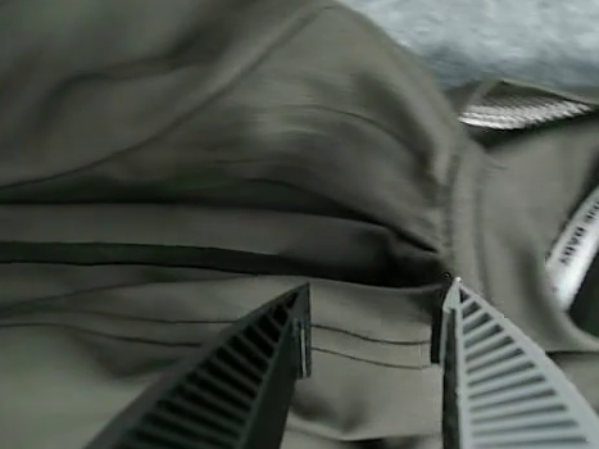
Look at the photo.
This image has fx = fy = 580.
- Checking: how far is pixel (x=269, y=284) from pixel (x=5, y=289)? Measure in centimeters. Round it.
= 7
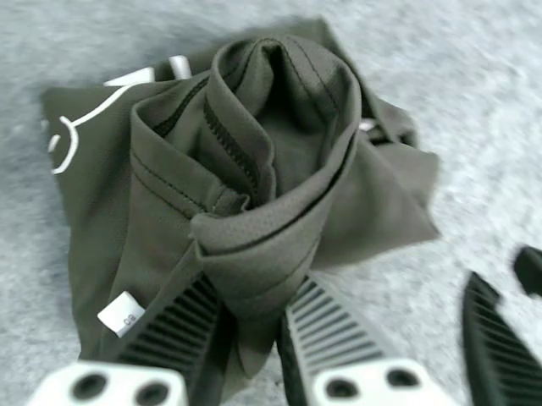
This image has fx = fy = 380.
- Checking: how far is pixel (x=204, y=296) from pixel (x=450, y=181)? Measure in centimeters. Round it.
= 13
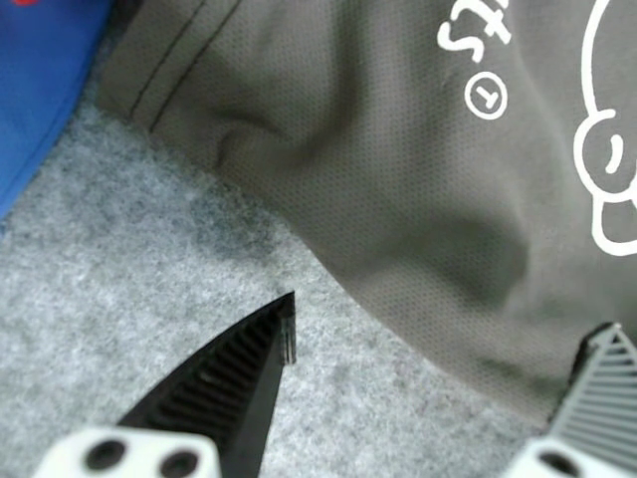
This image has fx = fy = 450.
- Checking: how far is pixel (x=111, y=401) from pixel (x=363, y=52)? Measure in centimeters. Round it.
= 12
